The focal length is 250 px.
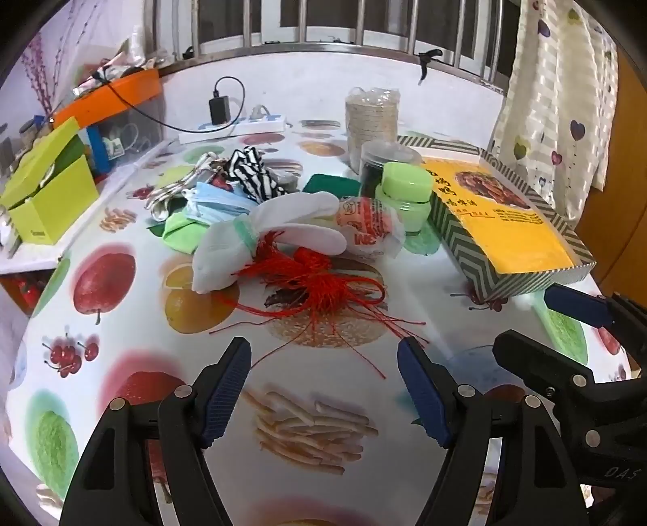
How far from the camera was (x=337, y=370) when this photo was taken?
0.146 m

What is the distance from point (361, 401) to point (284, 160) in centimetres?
34.0

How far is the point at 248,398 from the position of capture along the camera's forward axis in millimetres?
130

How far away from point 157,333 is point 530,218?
1.543 feet

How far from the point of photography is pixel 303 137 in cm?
43.7

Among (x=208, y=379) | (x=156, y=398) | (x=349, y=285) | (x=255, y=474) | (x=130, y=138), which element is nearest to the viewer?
(x=208, y=379)

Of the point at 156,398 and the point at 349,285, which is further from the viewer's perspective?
the point at 349,285

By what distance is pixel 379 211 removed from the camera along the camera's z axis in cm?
19.3

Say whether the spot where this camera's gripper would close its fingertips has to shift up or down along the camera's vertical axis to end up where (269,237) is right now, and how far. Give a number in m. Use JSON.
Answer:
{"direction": "up", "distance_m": 0.061}

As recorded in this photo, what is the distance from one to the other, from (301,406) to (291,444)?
2.4cm

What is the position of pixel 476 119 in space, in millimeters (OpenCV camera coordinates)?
(464, -470, 535)

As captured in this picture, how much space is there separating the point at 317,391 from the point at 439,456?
0.283ft

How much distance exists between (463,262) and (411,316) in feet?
0.271

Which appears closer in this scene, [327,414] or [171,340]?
[327,414]

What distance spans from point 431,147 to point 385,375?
41.2cm

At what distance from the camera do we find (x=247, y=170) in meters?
0.212

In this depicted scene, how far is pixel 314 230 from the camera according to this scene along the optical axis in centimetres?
17.0

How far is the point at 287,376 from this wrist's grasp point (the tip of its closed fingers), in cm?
3.6

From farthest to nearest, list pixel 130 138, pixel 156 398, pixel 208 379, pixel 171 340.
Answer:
pixel 130 138 → pixel 171 340 → pixel 156 398 → pixel 208 379

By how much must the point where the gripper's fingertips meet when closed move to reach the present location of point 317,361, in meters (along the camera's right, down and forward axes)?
(-0.003, 0.019, 0.019)

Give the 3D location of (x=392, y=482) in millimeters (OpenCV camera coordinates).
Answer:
(38, 113, 97)

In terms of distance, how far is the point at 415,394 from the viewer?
8.7 centimetres

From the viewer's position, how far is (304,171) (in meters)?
0.322

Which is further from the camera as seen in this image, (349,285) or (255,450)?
(349,285)

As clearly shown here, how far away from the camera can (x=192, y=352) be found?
0.147 metres

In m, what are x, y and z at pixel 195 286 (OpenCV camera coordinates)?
(-0.088, 0.008, 0.157)

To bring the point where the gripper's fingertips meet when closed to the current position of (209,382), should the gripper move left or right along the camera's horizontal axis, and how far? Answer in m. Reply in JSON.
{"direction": "left", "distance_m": 0.040}
